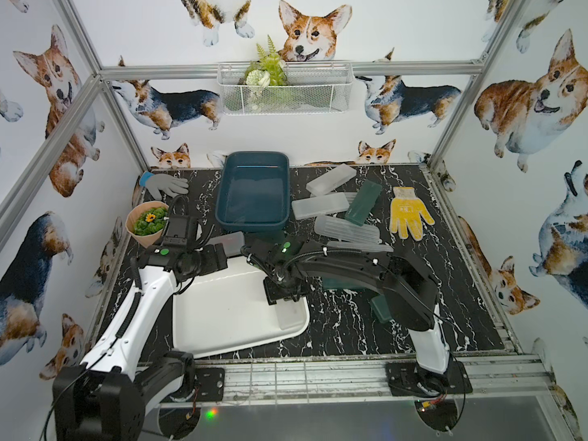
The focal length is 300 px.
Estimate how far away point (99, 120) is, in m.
0.96
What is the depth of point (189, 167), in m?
1.28
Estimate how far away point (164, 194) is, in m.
1.16
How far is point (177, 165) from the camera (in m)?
1.27
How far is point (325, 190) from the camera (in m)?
1.13
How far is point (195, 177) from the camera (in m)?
1.22
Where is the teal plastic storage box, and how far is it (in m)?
(253, 190), 1.159 m
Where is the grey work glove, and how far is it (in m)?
(158, 183), 1.185 m
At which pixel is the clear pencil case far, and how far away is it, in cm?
(322, 183), 113.9 cm
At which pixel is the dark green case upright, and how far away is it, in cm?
(365, 204), 107.8 cm
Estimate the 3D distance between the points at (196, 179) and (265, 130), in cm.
34.0
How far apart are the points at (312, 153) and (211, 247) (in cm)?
65.0
